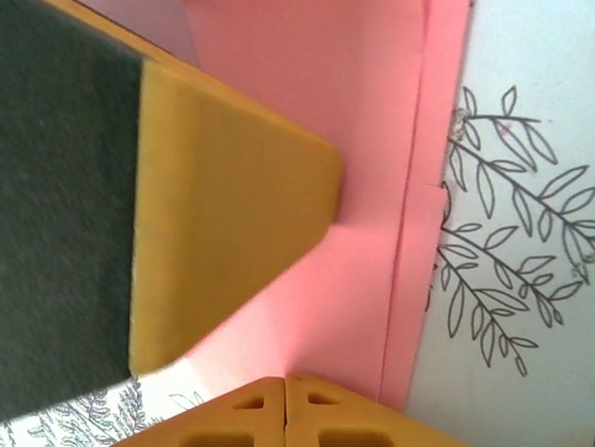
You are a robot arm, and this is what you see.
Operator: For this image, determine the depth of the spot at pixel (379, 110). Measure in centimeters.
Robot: Approximately 7.4 cm.
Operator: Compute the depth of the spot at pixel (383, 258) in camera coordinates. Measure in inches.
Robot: Somewhere near 3.1 in.
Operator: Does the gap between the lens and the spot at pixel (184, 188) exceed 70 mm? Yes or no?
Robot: No
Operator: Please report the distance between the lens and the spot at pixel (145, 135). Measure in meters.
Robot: Its depth is about 0.045 m.
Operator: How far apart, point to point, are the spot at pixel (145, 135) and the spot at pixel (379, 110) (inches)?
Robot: It's about 1.6 in.
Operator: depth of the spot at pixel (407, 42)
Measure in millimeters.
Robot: The depth is 70 mm.
